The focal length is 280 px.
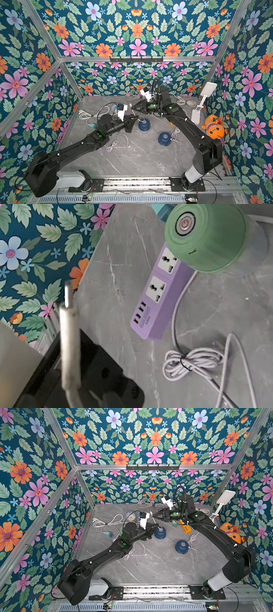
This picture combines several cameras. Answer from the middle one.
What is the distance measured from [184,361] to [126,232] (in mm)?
295

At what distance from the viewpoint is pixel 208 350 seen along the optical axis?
426 millimetres

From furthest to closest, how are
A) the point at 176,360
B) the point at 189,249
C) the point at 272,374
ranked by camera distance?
the point at 176,360 > the point at 272,374 > the point at 189,249

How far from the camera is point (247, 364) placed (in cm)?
41.8

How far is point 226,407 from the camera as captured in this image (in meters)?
0.43

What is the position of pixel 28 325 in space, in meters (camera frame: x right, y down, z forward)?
(-0.319, 0.058, 0.816)

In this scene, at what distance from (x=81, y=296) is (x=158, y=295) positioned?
27.8cm

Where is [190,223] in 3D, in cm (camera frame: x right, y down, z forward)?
(6.2, -9.5, 36.0)

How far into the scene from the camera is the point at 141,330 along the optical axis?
0.51 metres

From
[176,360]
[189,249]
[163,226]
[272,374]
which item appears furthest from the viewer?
[163,226]

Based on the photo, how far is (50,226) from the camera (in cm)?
68.3

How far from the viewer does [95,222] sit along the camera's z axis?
743 mm

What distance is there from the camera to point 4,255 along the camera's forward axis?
65.9 centimetres

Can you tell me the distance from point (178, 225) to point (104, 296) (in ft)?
1.02

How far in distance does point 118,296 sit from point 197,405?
24.0 centimetres

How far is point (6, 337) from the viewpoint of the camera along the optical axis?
0.13 metres

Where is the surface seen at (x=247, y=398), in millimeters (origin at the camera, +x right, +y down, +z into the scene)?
(124, 98, 414)

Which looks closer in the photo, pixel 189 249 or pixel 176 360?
pixel 189 249

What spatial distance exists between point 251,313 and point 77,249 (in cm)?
47.7

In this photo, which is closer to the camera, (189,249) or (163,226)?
(189,249)

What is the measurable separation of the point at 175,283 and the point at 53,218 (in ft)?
1.21

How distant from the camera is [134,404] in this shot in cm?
18.8
